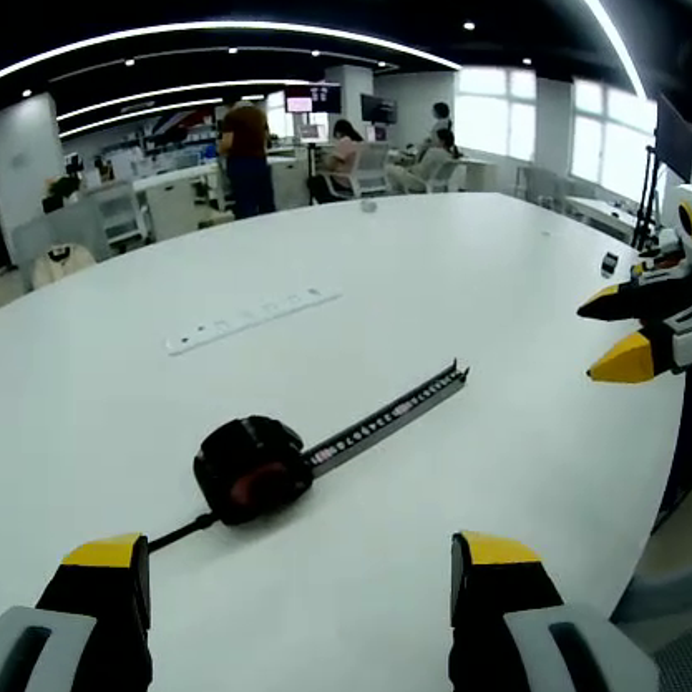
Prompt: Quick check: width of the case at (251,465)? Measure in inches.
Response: Close to 3.4 inches.

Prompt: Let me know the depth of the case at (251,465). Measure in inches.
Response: The camera is 9.4 inches from the case at (251,465).

